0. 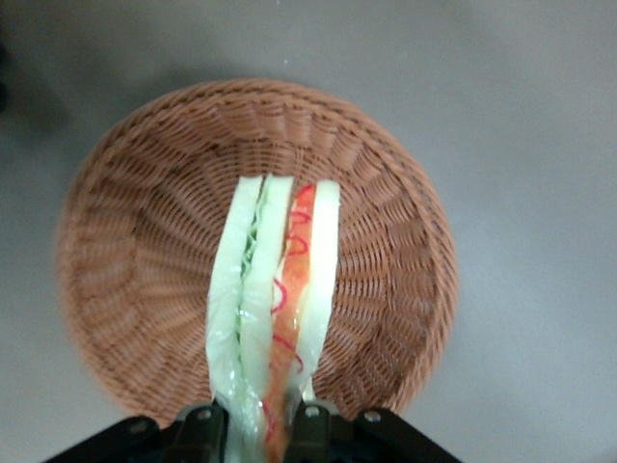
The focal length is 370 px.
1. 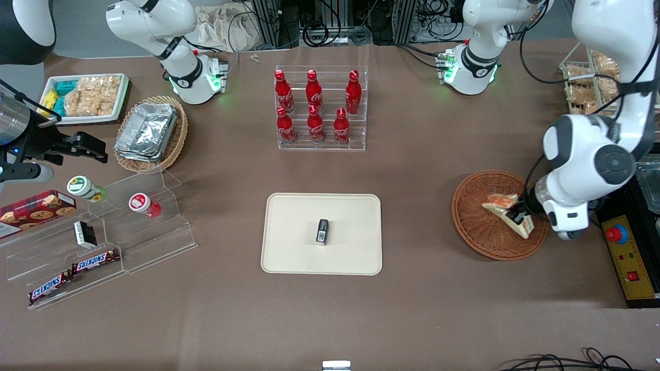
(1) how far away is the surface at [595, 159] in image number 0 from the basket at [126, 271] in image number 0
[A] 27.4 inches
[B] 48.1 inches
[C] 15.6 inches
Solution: [C]
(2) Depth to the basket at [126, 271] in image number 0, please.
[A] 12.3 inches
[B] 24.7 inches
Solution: [A]
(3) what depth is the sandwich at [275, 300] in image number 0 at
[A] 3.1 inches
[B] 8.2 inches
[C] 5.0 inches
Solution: [C]
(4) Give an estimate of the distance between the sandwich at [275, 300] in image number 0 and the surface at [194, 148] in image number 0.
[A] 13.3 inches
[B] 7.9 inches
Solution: [B]
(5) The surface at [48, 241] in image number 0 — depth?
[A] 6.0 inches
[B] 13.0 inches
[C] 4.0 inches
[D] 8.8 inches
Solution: [B]
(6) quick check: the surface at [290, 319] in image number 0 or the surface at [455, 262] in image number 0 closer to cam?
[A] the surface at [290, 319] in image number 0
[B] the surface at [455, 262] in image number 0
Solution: [A]
